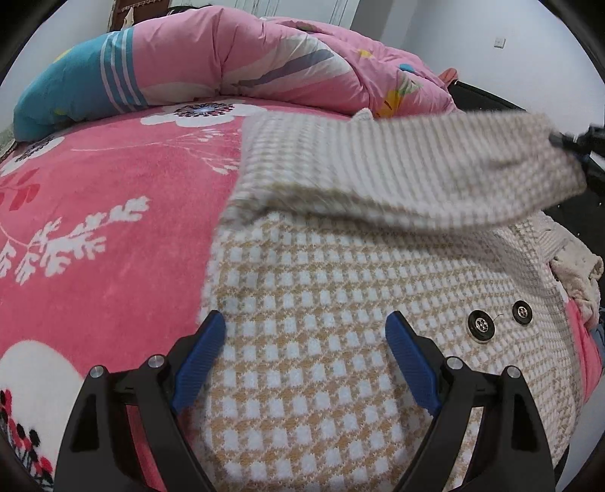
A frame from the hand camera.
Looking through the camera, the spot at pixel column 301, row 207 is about 15 centimetres away.
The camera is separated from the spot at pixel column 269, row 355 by 10 centimetres.
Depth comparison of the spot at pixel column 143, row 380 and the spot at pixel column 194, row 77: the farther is the spot at pixel column 194, row 77.
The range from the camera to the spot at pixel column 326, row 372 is 10 centimetres.
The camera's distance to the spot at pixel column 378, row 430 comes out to 8 centimetres.
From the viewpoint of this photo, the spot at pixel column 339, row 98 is 48 centimetres away.
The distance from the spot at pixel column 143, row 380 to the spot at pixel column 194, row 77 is 56 centimetres.
